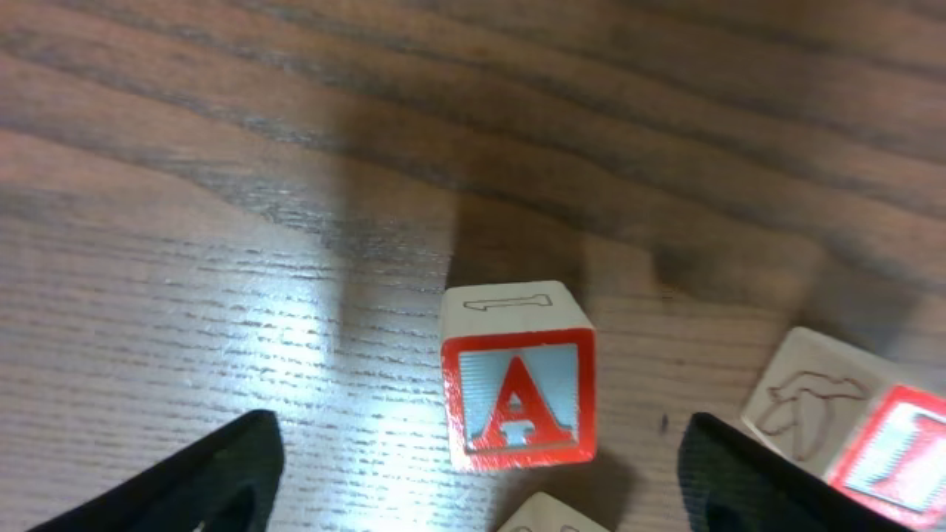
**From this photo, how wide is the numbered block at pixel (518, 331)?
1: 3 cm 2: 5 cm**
1

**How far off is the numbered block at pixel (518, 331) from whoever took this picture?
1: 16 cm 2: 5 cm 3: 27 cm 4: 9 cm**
4

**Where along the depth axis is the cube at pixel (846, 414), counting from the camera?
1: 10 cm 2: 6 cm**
1

